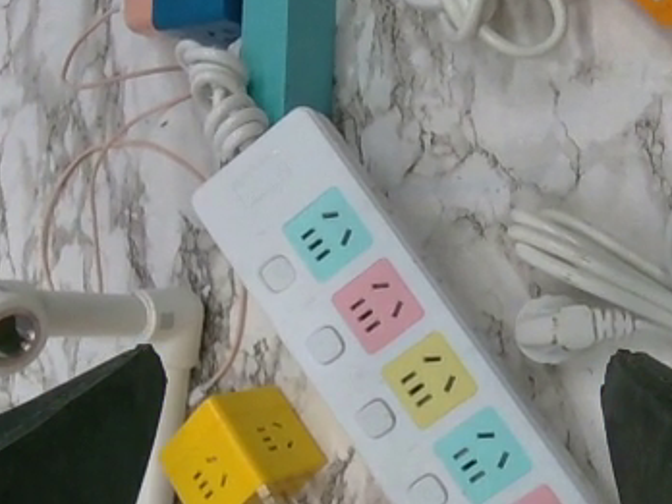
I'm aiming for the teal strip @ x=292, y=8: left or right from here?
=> left
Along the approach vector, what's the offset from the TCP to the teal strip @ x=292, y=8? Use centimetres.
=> ~28.9 cm
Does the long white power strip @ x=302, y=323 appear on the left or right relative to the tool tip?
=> left
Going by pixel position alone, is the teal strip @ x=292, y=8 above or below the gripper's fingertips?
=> above
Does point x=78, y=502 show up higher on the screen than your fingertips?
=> no
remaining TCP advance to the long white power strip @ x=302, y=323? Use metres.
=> ~0.135 m
